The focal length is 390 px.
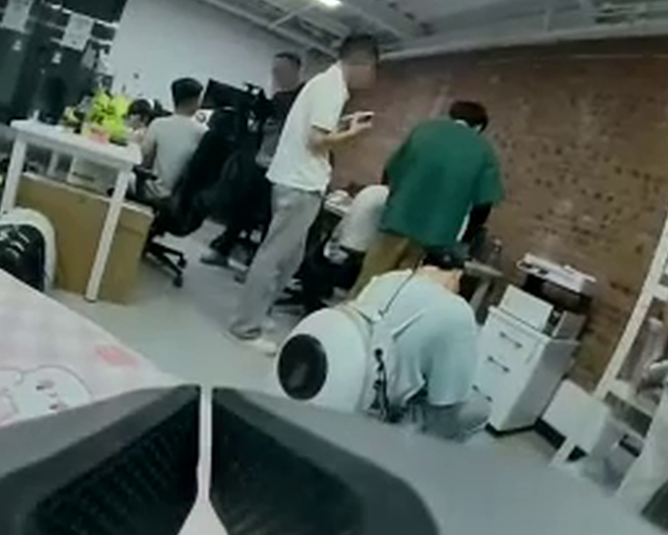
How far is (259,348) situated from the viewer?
210.4 centimetres

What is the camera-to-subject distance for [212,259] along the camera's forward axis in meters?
3.12

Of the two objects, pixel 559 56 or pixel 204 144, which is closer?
pixel 204 144

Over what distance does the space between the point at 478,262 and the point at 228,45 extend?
379.4 cm

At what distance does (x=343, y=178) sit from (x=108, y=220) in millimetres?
3379

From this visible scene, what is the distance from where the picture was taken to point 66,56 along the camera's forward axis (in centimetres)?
350.9

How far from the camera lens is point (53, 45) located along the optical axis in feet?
11.12

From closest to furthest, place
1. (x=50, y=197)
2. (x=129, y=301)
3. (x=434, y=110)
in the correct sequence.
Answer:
(x=50, y=197)
(x=129, y=301)
(x=434, y=110)

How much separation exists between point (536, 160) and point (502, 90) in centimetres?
72.2

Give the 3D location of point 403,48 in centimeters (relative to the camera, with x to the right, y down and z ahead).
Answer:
(86.6, -233.9, 401.2)

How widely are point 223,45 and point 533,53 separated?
11.310ft

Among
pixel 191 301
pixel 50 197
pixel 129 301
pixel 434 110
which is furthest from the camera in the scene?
pixel 434 110

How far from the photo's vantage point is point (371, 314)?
3.905 ft

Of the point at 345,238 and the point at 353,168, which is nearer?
the point at 345,238

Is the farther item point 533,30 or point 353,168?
point 353,168

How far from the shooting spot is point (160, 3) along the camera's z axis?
12.089ft

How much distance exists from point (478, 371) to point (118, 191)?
2.15 meters

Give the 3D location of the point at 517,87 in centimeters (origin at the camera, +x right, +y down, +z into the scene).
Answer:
(153.0, -134.7, 296.3)

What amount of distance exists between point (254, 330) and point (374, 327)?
1092 mm

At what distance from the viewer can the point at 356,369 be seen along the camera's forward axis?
1.08 meters

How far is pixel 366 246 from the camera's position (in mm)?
2448

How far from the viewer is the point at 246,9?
4.06m

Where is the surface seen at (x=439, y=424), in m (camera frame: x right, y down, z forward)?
(0.346, 0.495, 1.287)
